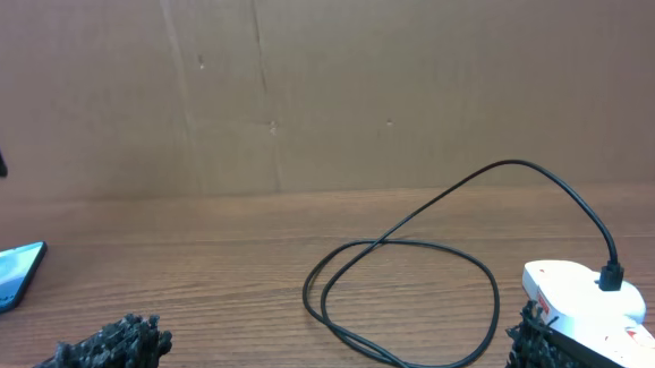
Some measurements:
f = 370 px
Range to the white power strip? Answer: approximately 26.9 cm
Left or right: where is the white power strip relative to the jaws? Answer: right
